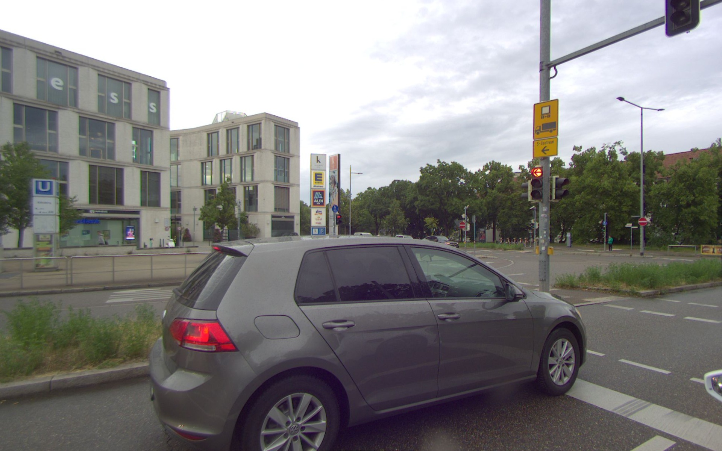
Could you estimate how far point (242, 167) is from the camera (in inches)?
1991

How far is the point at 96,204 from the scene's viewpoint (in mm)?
33040

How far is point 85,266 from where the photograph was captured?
1660cm

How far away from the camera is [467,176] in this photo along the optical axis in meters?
61.0

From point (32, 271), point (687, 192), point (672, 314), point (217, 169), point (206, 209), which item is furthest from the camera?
point (217, 169)

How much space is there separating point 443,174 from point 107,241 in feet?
162

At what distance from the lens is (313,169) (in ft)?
129

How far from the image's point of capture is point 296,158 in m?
52.8

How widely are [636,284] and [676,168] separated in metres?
42.3

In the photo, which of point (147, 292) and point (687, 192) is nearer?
point (147, 292)

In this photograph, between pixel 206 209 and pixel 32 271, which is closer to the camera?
pixel 32 271

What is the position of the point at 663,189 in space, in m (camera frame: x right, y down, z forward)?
(34.14, -4.16, 42.12)

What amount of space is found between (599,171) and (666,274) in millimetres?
45039

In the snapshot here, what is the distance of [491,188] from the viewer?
62.0 meters

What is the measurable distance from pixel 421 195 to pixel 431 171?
5961mm

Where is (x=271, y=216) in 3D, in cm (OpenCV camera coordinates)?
(-1228, -155, 4930)

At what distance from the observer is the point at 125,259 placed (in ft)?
66.6

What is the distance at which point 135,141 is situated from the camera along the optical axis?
1416 inches

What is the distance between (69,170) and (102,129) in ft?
15.0

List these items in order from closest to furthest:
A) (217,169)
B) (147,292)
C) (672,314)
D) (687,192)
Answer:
(672,314) → (147,292) → (687,192) → (217,169)

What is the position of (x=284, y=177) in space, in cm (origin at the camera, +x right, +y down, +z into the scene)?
(-1101, -670, 5148)

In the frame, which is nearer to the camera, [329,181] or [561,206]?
[329,181]

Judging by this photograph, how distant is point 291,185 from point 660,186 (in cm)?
4504
